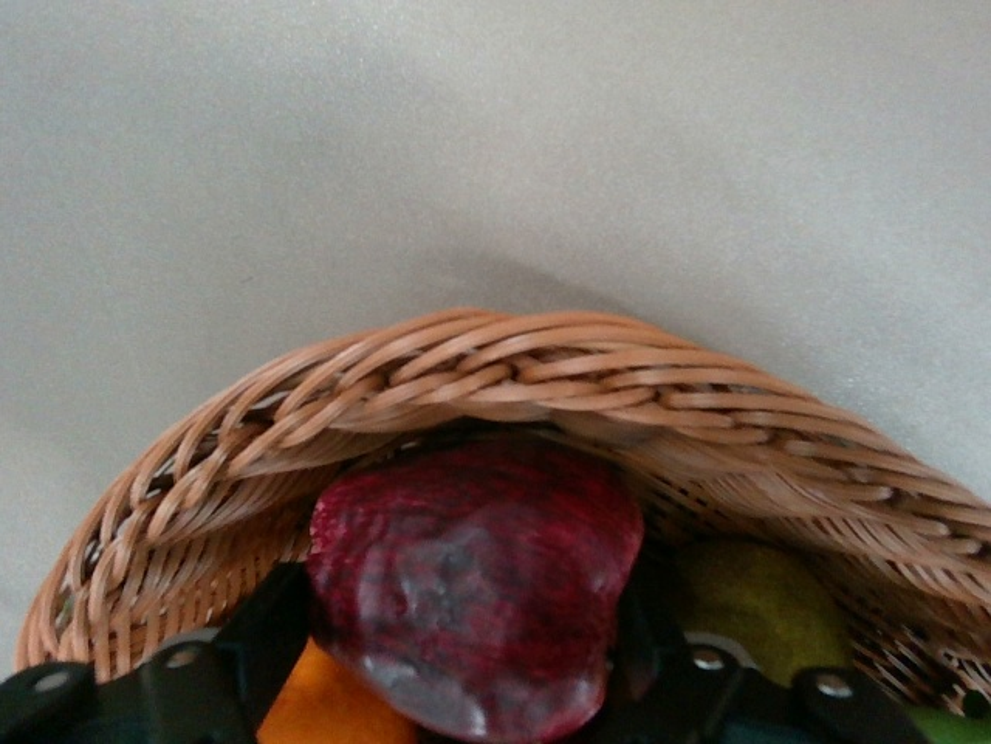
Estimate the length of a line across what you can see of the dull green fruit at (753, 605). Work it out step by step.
Actual span: about 4.6 cm
Opposite edges: (675, 569), (849, 650)
Apparent span = sqrt((849 - 675)^2 + (650 - 569)^2) = 192 px
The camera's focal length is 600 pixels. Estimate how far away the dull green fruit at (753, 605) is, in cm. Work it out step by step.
Distance from the camera = focal length * actual span / apparent span = 600 * 4.6 / 192 = 14.4 cm
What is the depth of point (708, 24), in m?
0.153
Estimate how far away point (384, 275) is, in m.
0.176
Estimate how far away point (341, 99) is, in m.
0.163
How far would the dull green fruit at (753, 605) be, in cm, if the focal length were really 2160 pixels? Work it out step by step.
Distance from the camera = focal length * actual span / apparent span = 2160 * 4.6 / 192 = 51.8 cm
